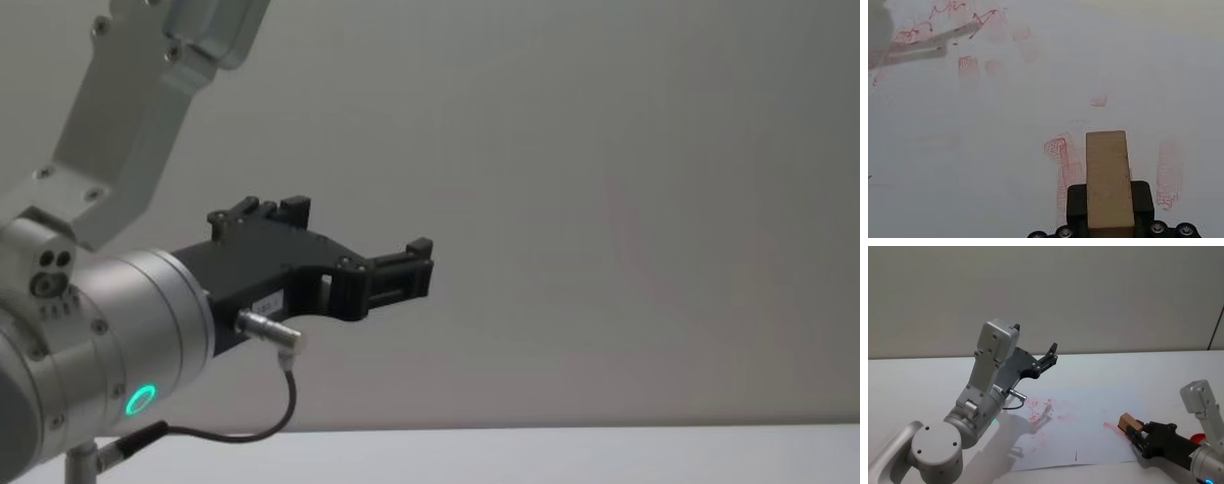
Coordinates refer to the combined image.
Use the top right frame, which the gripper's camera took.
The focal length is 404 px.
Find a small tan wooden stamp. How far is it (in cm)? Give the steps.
Location: (1108, 174)
Endpoints: (1086, 196), (1132, 194)
Apparent size = √((1132 − 1086)² + (196 − 194)²) = 46 px
Actual size ≈ 1.8 cm
Depth = focal length × actual size ÷ apparent size = 404 × 1.8 ÷ 46 = 15.8 cm
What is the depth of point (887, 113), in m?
0.243
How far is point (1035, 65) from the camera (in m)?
0.259
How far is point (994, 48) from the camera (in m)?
0.272
